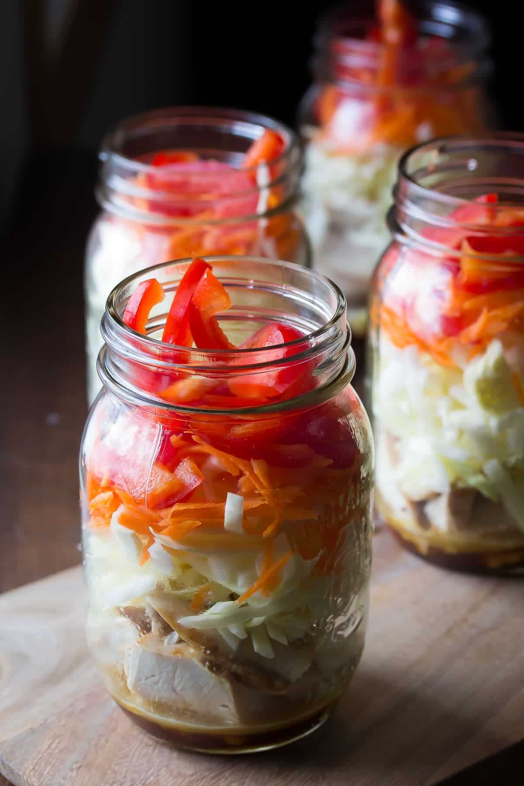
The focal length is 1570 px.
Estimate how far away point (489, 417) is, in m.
0.53
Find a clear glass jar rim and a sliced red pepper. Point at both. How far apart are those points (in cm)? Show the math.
Clear glass jar rim: at (197, 358), depth ≈ 42.6 cm
Sliced red pepper: at (182, 305), depth ≈ 44.3 cm
Gap in the image plane ≈ 1.6 cm
Depth gap = 44.3 - 42.6 = 1.7 cm
Straight-line distance = sqrt(gap in the image plane^2 + depth gap^2) = sqrt(1.6^2 + 1.7^2) = 2.3 cm
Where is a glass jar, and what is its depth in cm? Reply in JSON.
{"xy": [233, 523], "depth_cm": 42.4}
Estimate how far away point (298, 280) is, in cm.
47.5
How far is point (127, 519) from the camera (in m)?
0.43
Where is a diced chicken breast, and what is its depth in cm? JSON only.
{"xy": [180, 683], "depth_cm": 44.7}
